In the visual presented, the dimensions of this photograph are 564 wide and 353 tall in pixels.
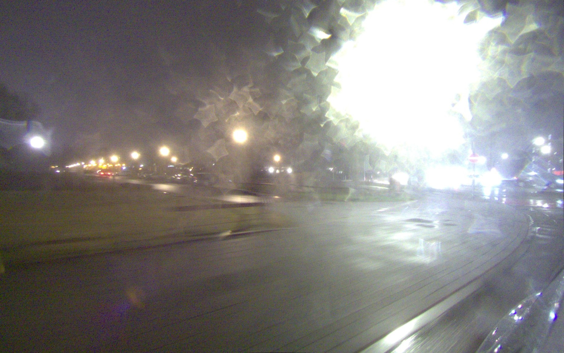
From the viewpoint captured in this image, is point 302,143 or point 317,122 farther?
point 317,122

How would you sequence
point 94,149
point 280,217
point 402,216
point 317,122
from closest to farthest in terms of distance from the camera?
point 280,217, point 402,216, point 94,149, point 317,122

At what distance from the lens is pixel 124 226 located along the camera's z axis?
666 centimetres

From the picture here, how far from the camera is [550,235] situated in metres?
7.09

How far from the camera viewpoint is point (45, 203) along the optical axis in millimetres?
11296

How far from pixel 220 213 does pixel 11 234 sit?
483 cm

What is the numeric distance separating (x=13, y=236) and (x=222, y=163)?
4359 centimetres

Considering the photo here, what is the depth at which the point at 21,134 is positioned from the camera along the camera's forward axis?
55.7 meters

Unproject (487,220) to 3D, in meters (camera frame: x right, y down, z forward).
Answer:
(6.45, 1.41, 9.00)

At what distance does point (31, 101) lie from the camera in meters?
58.6

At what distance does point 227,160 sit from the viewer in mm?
42588

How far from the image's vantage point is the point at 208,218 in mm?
8094

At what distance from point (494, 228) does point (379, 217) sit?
3.00 meters

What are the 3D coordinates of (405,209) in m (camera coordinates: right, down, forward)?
(4.96, 1.36, 11.37)

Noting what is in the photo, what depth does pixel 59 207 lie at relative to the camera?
10112mm

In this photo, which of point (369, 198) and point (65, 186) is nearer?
point (369, 198)

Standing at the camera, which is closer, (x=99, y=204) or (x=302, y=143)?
(x=99, y=204)

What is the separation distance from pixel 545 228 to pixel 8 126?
75.7m

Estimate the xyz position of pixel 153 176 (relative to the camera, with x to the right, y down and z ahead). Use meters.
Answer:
(-22.86, 0.67, 53.31)

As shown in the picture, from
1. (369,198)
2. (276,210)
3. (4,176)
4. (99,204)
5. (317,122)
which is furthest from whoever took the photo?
(317,122)

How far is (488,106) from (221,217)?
18261 mm

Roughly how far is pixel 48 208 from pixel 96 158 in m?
30.2

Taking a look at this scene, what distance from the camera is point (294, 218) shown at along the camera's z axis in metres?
9.03
